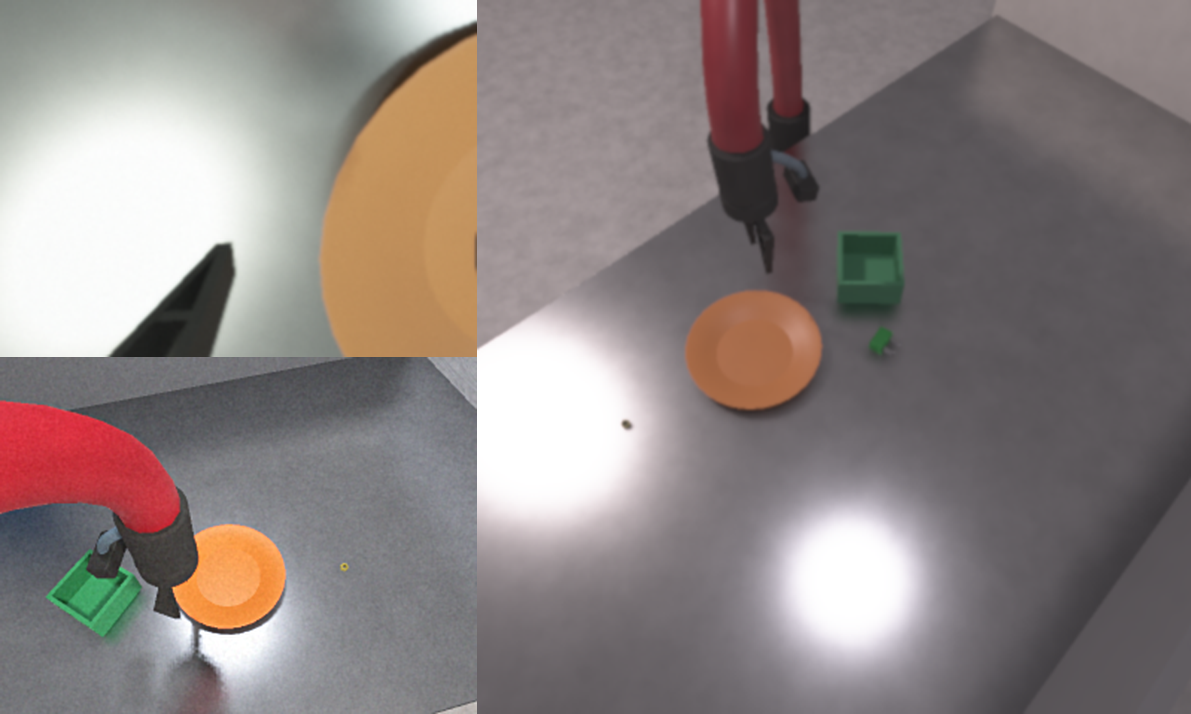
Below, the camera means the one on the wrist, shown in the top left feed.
In camera coordinates, the surface at (x=387, y=136) has a depth of 205 mm.
The surface at (x=72, y=179) is at a depth of 258 mm.
In this photo, of the surface at (x=65, y=119) and the surface at (x=407, y=158), the more distant one is the surface at (x=65, y=119).
From where the picture was taken, the surface at (x=346, y=311) is about 236 mm away.
distance from the surface at (x=385, y=294) to the surface at (x=72, y=179) is roughly 147 mm
From the lens, the surface at (x=385, y=294) is about 238 mm away.
The 3D distance between the surface at (x=278, y=267) and the surface at (x=346, y=311) comes to 38 mm.
distance from the surface at (x=407, y=158) to the surface at (x=65, y=119) is roughly 148 mm
